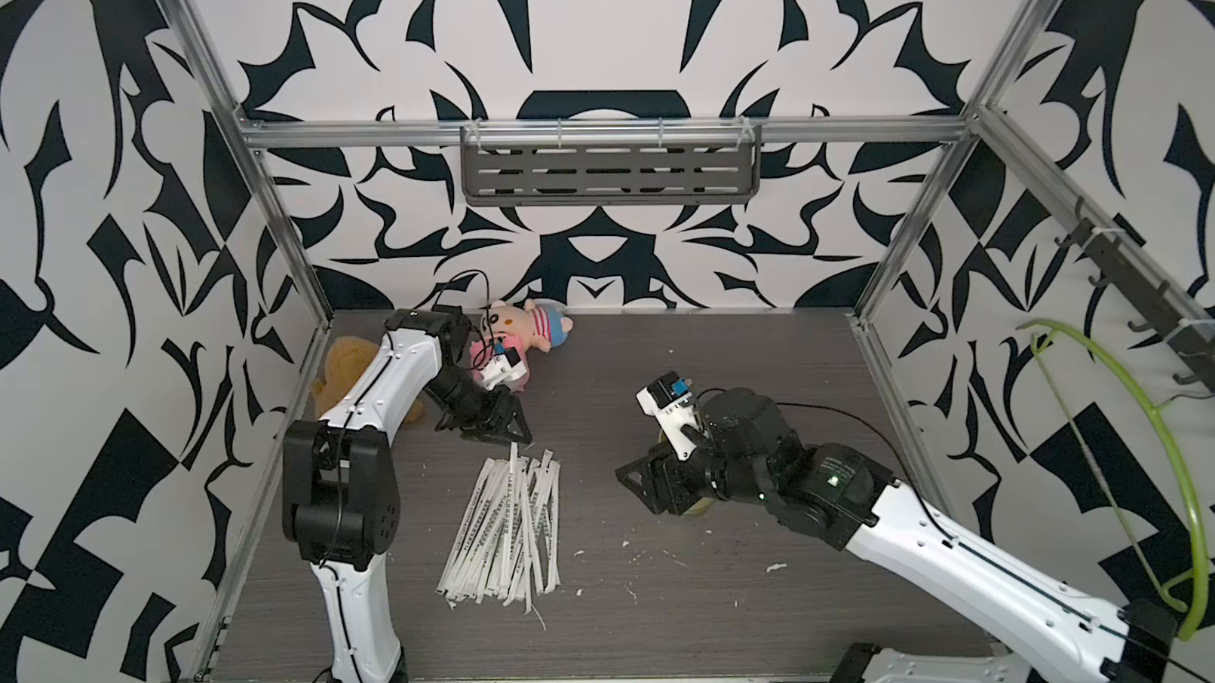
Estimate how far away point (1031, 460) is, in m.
0.837
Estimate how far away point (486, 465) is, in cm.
98.4
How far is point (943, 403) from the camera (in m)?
1.034
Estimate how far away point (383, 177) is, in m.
1.019
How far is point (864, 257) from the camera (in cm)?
117.1
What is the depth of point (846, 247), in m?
1.157
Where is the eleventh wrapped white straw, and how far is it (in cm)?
(553, 578), 86.6 cm
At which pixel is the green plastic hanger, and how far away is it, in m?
(1170, 587), 0.614 m
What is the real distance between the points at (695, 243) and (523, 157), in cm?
40.0
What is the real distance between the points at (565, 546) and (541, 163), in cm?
64.4
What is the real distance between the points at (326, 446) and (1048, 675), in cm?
62.5
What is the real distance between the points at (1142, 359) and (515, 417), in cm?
77.6
